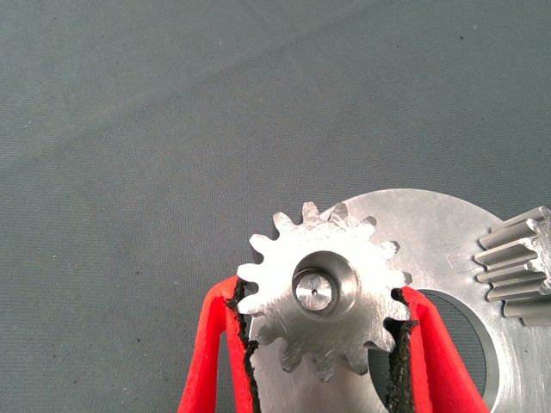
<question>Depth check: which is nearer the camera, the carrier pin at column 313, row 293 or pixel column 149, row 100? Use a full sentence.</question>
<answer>Looking at the carrier pin at column 313, row 293 and pixel column 149, row 100, what sits nearer the lens is the carrier pin at column 313, row 293.</answer>
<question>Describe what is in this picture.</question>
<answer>Red gripper fingers with black pads hold a silver metal gear over a round metal plate, with another gear at the right edge and a dark grey cloth-like surface beneath.</answer>
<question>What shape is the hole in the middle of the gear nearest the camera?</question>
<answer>Round</answer>
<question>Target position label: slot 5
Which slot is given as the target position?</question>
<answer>Slot 5</answer>
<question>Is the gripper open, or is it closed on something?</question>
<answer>Closed on a gear</answer>
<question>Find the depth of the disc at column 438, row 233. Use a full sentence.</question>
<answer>The depth at the disc at column 438, row 233 is 13.5 centimetres.</answer>
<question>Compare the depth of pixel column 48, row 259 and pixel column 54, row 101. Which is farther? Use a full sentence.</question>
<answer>From the camera's viewpoint, the farther of pixel column 48, row 259 and pixel column 54, row 101 is pixel column 54, row 101.</answer>
